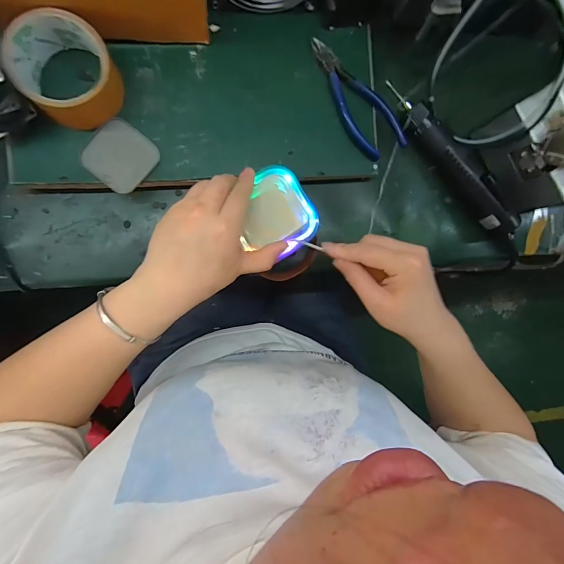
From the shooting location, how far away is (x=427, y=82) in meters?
0.40

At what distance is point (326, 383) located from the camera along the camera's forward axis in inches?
12.12

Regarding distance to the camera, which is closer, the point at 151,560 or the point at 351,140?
the point at 151,560

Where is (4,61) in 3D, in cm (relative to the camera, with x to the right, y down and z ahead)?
(-24.5, -19.5, 28.7)

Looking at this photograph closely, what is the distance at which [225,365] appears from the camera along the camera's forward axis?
0.32m

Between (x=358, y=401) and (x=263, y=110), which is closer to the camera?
(x=358, y=401)

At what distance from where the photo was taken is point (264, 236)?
32.7cm

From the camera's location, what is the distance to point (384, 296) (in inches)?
12.14

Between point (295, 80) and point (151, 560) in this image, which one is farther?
point (295, 80)

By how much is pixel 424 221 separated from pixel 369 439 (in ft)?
0.93

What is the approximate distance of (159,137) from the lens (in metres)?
0.35

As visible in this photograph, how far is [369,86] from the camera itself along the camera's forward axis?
0.39 metres

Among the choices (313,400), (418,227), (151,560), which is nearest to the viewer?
(151,560)

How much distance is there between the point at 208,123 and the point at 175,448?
323mm

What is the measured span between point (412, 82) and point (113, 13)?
34.8cm

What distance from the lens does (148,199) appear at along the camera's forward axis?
14.93 inches

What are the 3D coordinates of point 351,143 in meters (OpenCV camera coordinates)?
(0.083, -0.165, 0.387)

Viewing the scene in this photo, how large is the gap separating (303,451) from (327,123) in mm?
346

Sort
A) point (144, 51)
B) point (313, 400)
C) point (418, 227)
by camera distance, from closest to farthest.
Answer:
point (313, 400) → point (144, 51) → point (418, 227)

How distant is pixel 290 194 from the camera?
0.33 meters

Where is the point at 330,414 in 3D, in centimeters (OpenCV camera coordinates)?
(4.2, 11.6, 28.4)

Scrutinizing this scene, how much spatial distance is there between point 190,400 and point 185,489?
0.222 ft

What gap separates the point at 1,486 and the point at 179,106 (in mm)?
365
